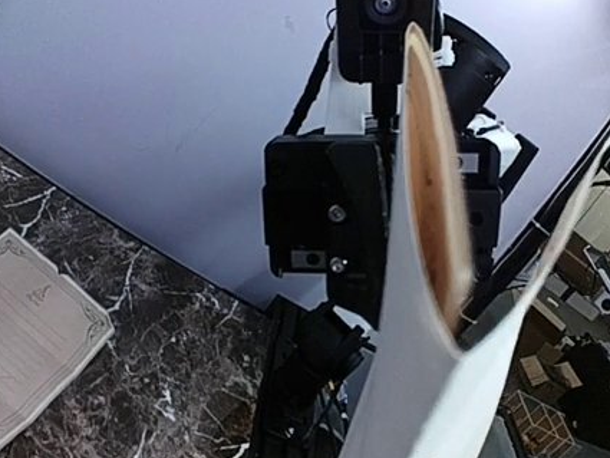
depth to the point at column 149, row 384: 20.8 inches.
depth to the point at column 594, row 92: 26.0 inches.
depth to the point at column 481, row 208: 8.3 inches.
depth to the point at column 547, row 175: 28.3 inches.
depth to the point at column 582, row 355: 125.6 inches.
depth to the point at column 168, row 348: 23.4 inches.
